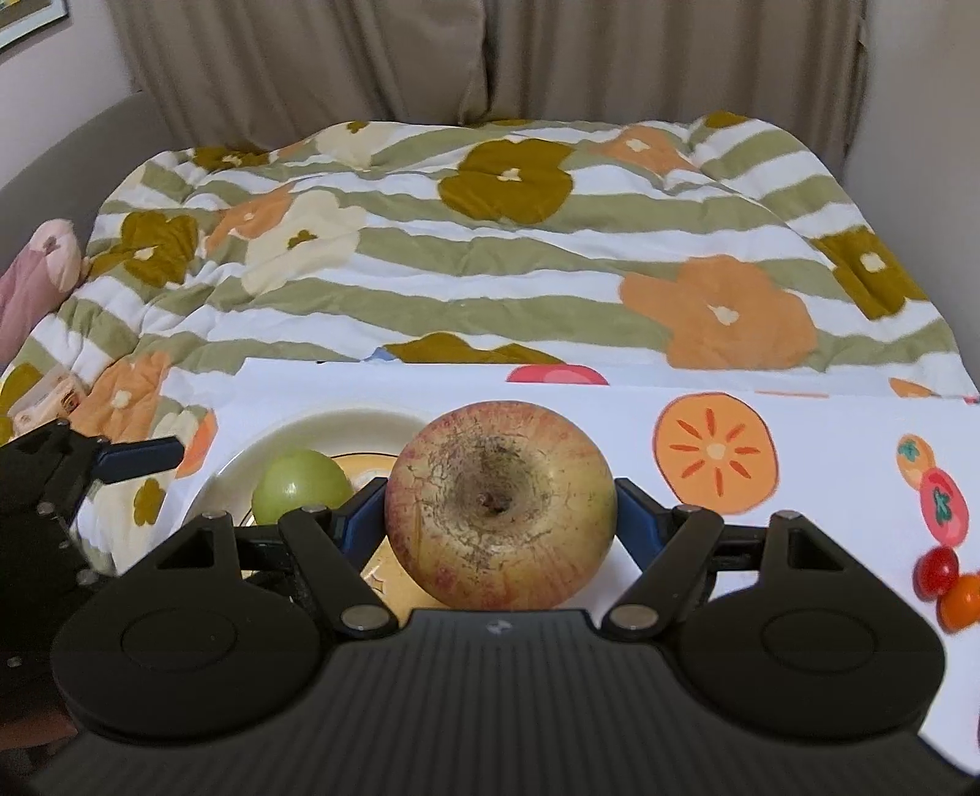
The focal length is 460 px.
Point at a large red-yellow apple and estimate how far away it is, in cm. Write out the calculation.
Pixel: (501, 496)
Edge pixels: (385, 505), (615, 505)
Size in the image = 615 - 385 = 230 px
Real size ≈ 6.2 cm
Distance = focal length * real size / size in the image = 460 * 6.2 / 230 = 12.4 cm
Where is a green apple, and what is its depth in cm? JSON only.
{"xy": [297, 479], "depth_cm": 19.7}
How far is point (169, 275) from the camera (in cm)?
73.2
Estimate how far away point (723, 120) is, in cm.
83.4
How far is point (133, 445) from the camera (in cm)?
16.4
